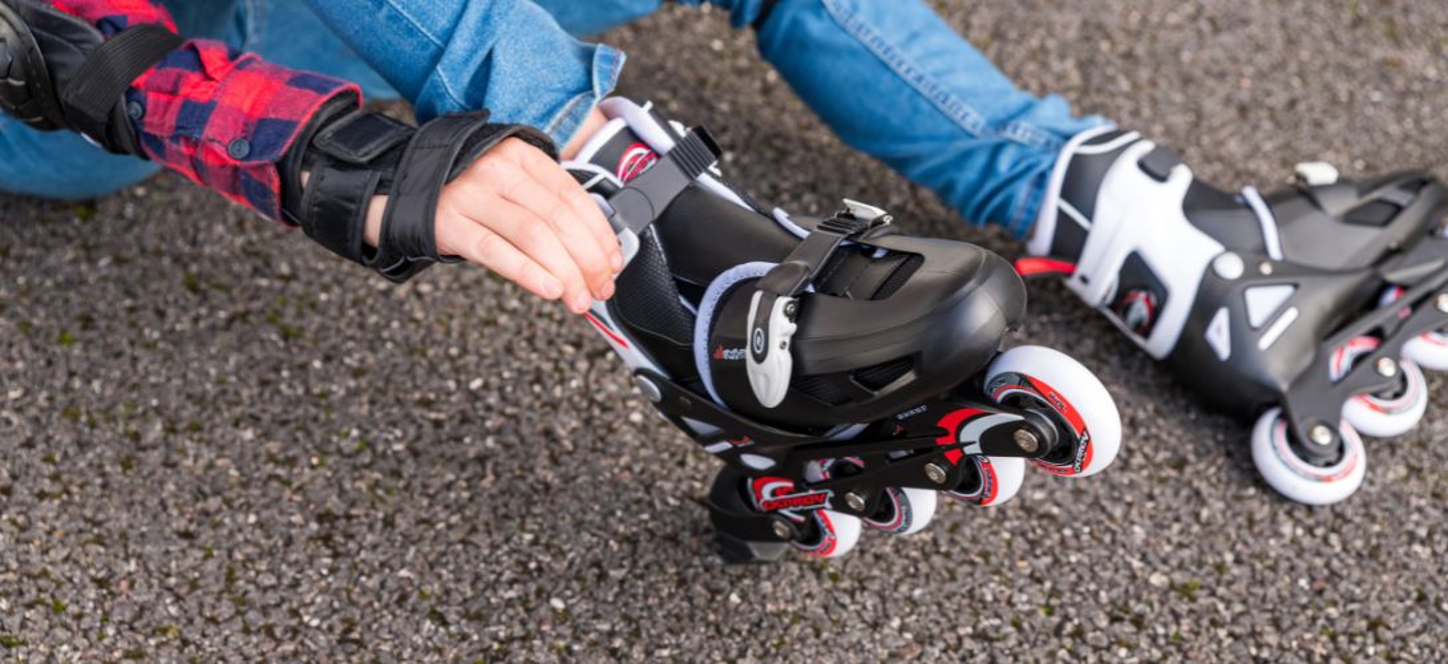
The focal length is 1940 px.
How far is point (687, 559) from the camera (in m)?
1.255
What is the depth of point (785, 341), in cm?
102.7
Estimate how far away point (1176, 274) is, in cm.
132.5
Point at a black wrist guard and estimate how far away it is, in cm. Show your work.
Position in the image: (388, 171)
Edge pixels: (284, 209), (542, 133)
Span in the image = sqrt((542 - 284)**2 + (209 - 133)**2) = 269 px
Physical span ~ 14.9 cm
Distance = focal length * physical span / span in the image = 1940 * 14.9 / 269 = 107.5 cm
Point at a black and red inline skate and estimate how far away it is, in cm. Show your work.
Position in the image: (825, 351)
Edge pixels: (565, 164), (1095, 472)
Span in the image = sqrt((1095 - 565)**2 + (472 - 164)**2) = 613 px
Physical span ~ 33.8 cm
Distance = focal length * physical span / span in the image = 1940 * 33.8 / 613 = 107.0 cm
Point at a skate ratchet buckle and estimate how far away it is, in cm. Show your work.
Position in the image: (787, 298)
Edge pixels: (749, 384), (850, 199)
Span in the image = sqrt((850 - 749)**2 + (384 - 199)**2) = 211 px
Physical span ~ 11.2 cm
Distance = focal length * physical span / span in the image = 1940 * 11.2 / 211 = 103.0 cm
